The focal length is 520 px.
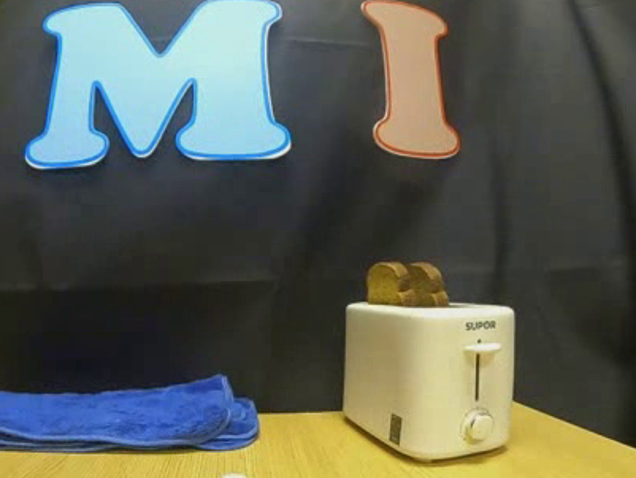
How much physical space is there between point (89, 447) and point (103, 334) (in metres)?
0.20

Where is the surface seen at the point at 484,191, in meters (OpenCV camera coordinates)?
(0.260, -0.089, 0.763)

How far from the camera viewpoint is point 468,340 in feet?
1.46

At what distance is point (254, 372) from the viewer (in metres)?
0.64

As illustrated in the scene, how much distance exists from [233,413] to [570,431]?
1.328 feet

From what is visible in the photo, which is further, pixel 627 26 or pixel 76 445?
pixel 627 26

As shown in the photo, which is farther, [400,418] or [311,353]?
[311,353]

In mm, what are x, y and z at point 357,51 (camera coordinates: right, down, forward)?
(68, -326, 735)

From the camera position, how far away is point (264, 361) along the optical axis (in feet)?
2.11

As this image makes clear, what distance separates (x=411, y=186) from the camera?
2.389ft

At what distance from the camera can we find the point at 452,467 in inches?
16.78

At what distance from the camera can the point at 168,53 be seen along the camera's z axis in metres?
0.66

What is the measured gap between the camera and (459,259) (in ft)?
2.41

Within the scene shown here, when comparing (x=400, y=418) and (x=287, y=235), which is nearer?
(x=400, y=418)

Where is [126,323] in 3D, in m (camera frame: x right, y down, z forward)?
(-0.243, 0.118, 0.605)

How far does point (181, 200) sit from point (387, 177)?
0.29 metres

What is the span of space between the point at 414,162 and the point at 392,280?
26.2cm

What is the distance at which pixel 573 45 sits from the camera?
0.77 metres

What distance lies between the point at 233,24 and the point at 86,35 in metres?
0.21

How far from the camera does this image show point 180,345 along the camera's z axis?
61.9 cm

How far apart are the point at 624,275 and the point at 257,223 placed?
1.790 feet
